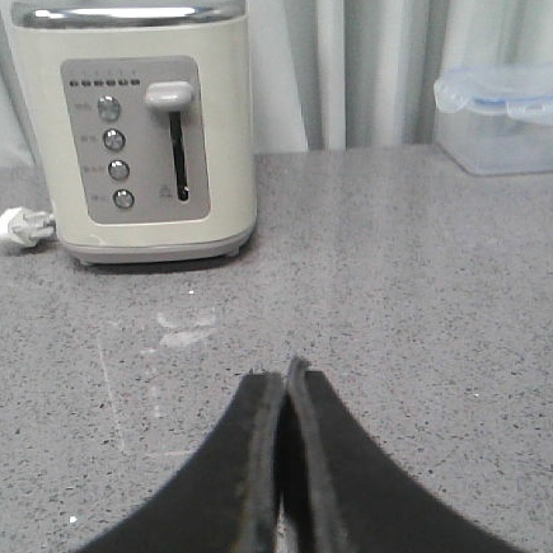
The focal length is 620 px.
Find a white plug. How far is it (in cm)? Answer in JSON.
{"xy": [22, 226], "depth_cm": 48.2}
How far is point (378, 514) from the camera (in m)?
0.071
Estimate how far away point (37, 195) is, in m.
0.596
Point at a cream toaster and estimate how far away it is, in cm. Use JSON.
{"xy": [135, 78], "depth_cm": 38.3}
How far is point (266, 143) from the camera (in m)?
0.679
